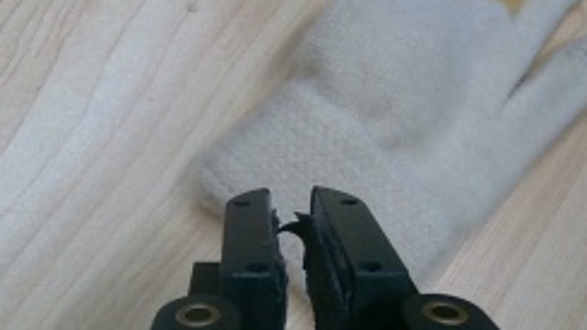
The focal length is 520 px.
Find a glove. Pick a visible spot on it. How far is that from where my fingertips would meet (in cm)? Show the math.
Where the fingertips would meet: at (301, 252), depth ≈ 11.2 cm
Glove: at (412, 119), depth ≈ 18.3 cm
Ahead = object depth - fingertip depth = 18.3 - 11.2 = 7.1 cm
Right of the fingertips ≈ 4.5 cm
Down from the fingertips ≈ -4.6 cm
Total distance = √(ahead² + right² + down²) = √(7.1² + 4.5² + (-4.6)²) = 9.6 cm
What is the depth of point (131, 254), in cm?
16.3
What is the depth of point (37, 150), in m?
0.167
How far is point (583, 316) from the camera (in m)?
0.184
